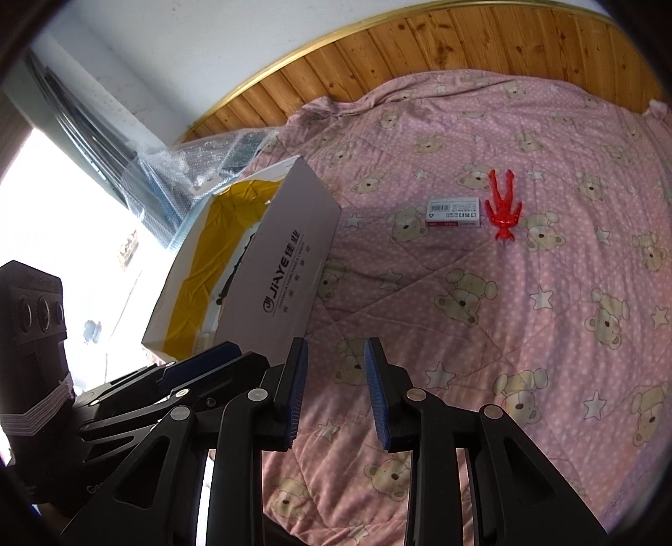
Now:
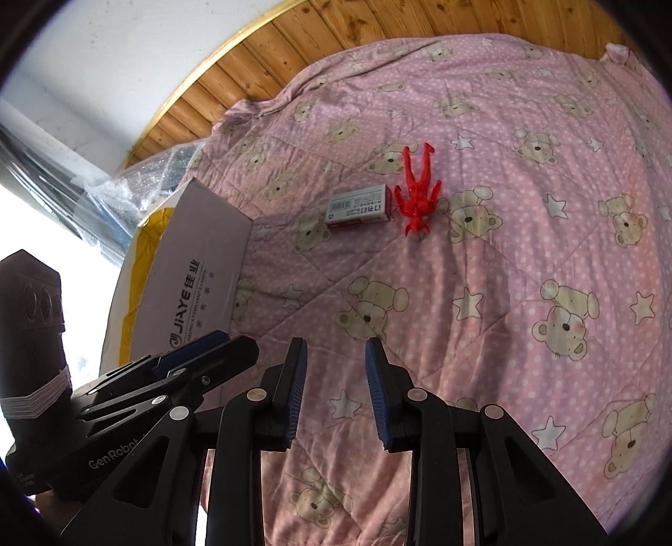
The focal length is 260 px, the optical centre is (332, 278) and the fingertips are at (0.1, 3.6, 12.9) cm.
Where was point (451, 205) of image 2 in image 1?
[528, 222]
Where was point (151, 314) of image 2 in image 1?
[252, 272]
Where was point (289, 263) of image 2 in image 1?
[385, 251]
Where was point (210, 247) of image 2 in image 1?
[308, 223]
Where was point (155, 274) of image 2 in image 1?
[261, 235]
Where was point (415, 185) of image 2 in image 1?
[501, 202]
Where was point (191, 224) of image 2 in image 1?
[295, 197]
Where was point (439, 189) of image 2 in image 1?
[520, 209]
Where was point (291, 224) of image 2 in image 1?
[385, 218]
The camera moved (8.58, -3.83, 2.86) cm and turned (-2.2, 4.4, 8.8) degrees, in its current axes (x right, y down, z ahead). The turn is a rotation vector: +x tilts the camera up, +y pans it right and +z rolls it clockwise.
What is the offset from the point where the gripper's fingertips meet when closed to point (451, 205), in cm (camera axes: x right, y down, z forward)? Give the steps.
In image 1: (528, 222)
Lens distortion: too large to triangulate
Estimated depth ≈ 21.8 cm
Right of the camera ≈ 11.2 cm
Down from the camera ≈ -6.9 cm
From the fingertips = (right, down, depth) − fingertips = (11.2, -6.9, 21.8) − (0.1, 3.6, 12.9) = (11.1, -10.5, 8.9) cm
Between the fingers? no
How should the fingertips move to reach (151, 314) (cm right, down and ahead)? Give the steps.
In image 1: (252, 272)
Lens distortion: too large to triangulate
Estimated depth ≈ 21.9 cm
Right of the camera ≈ -18.8 cm
Down from the camera ≈ 3.8 cm
From the fingertips = (right, down, depth) − fingertips = (-18.8, 3.8, 21.9) − (0.1, 3.6, 12.9) = (-18.9, 0.2, 9.0) cm
Between the fingers? no
